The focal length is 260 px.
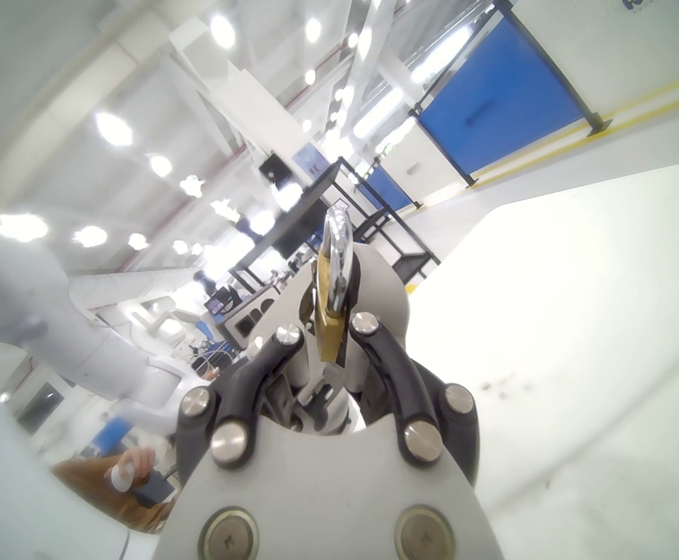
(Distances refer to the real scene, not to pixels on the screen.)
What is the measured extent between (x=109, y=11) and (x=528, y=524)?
4.160 metres

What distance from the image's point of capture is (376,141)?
5.562 meters

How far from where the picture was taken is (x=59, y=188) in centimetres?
296.9

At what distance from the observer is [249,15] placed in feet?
9.825

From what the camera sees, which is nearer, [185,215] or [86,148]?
[86,148]

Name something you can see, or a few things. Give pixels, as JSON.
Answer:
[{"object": "shackle", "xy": [338, 248]}]

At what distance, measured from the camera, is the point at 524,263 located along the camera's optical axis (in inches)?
15.93

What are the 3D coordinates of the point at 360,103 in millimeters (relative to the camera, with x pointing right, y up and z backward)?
(559, 3595, -5463)

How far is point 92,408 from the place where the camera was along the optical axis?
337.6cm

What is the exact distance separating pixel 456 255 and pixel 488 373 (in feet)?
1.223

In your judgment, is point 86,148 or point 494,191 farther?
point 86,148

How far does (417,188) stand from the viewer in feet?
12.481

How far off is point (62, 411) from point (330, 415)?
18.029 ft

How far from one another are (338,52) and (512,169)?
399.9cm

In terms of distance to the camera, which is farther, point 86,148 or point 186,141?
point 186,141

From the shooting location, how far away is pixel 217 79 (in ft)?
9.830

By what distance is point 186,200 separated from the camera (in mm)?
5014

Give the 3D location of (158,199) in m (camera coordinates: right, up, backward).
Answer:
(-3.161, 1.247, -4.471)
